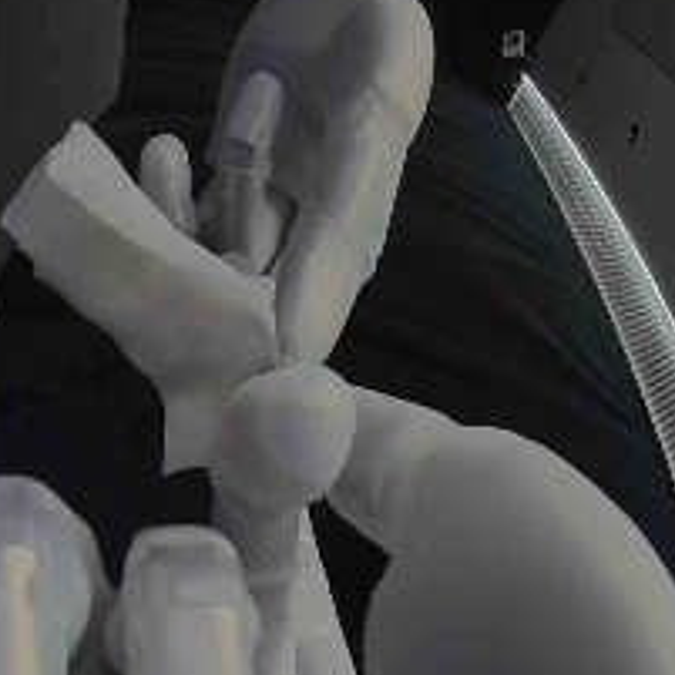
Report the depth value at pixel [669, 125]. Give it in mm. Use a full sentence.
Pixel [669, 125] appears at a camera distance of 1745 millimetres.
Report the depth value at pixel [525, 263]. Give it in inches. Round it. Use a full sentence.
The range from the camera to pixel [525, 263] is 64 inches.
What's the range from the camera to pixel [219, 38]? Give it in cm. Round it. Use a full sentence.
The z-distance from the camera to pixel [219, 38] is 153 centimetres.
